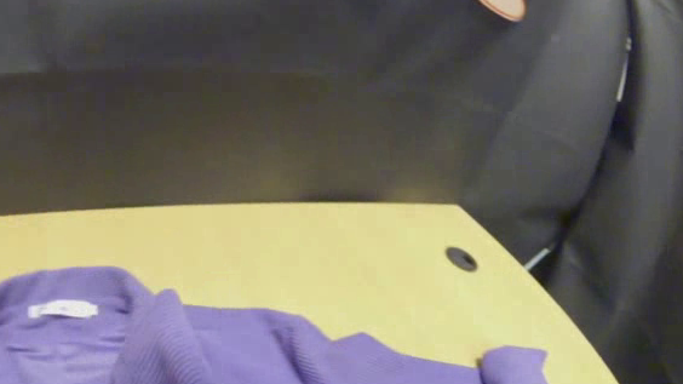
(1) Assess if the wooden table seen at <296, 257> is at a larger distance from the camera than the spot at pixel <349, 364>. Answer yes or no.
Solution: yes
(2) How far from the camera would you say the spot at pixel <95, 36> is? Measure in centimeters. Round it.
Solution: 29 centimeters
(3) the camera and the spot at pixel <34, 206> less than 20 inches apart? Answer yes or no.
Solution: yes
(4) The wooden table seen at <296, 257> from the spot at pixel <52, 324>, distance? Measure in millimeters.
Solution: 262 millimeters
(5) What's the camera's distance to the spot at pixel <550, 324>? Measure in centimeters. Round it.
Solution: 45 centimeters
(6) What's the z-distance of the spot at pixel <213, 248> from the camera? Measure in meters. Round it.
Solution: 0.39 meters
